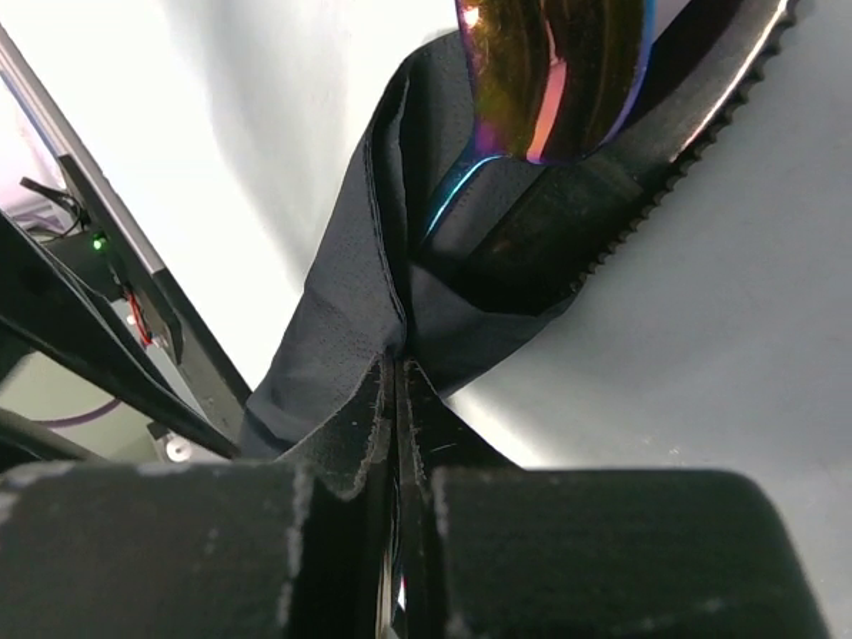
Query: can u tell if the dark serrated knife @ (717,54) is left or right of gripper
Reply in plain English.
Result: With the gripper as reference, the dark serrated knife @ (717,54) sits to the right.
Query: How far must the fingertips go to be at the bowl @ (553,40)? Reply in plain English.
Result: The distance from the fingertips to the bowl @ (553,40) is 9.3 cm.
